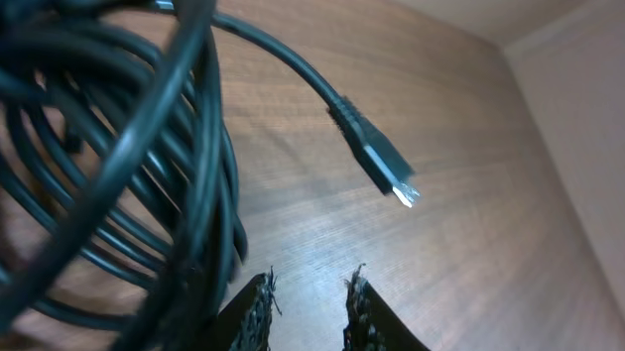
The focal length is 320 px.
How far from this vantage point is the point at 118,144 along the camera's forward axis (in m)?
0.06

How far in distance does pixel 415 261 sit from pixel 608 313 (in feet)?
1.90

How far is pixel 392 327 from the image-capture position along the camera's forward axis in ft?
0.21

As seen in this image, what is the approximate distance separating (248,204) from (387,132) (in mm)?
176

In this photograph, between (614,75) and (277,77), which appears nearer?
(277,77)

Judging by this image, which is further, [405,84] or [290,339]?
[405,84]

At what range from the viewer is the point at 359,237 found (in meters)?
0.24

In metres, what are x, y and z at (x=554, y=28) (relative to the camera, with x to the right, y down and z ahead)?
(0.511, -0.312, 0.673)

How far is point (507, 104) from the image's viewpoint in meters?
0.61

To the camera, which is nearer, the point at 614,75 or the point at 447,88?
the point at 447,88

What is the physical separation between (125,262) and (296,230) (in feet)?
0.33

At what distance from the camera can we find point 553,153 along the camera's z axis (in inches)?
27.54

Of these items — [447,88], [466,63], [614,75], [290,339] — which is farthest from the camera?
[614,75]

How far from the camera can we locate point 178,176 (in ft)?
0.27

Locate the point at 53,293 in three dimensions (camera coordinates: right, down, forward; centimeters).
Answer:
(-10.4, 4.8, 12.8)

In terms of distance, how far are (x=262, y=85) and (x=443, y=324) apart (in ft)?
0.81

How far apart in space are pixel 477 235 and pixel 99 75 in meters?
0.39

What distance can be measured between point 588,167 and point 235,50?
769 millimetres

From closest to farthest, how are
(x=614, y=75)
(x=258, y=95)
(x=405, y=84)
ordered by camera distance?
(x=258, y=95) < (x=405, y=84) < (x=614, y=75)

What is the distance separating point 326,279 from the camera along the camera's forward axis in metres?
0.21

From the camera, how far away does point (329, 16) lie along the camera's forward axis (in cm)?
32.3

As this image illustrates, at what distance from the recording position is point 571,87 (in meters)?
0.67

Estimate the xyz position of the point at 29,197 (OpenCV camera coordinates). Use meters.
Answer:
(-0.113, 0.009, 0.128)
